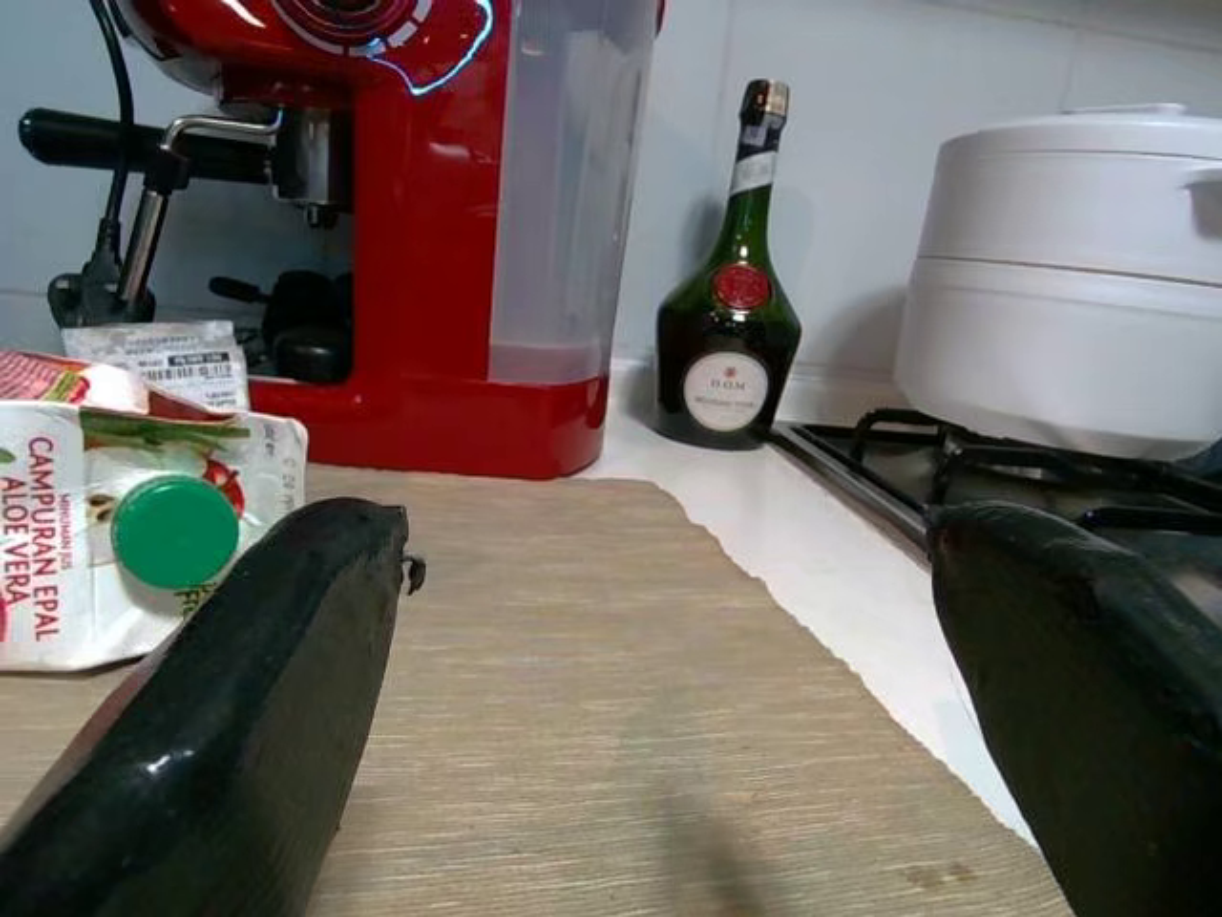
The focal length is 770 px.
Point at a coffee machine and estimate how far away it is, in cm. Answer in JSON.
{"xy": [468, 125], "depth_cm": 35.9}
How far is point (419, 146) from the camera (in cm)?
35.9
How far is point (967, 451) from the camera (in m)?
0.412
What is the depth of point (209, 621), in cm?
6.5
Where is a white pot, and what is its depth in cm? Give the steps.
Position in the image: (1083, 362)
Edge pixels: (1054, 445), (1073, 272)
Size in the image = sqrt((1073 - 1054)^2 + (445 - 272)^2) = 174 px
Actual size ≈ 9.5 cm
Depth = focal length * actual size / size in the image = 770 * 9.5 / 174 = 42.0 cm
